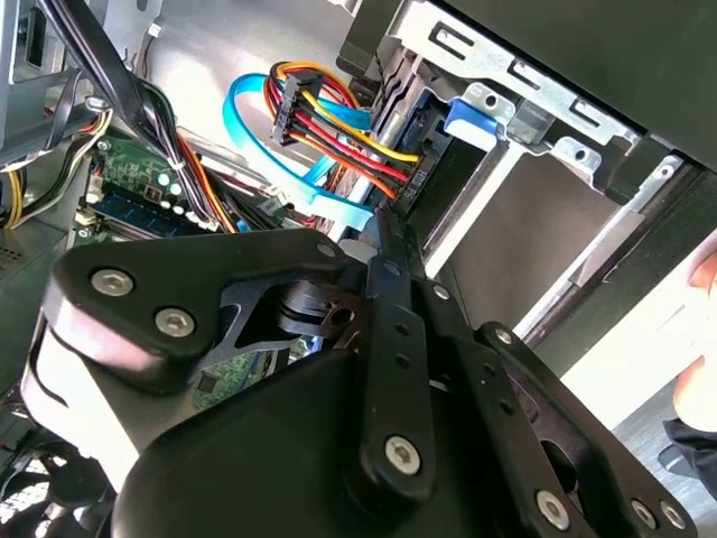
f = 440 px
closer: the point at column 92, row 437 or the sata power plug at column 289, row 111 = The point at column 92, row 437
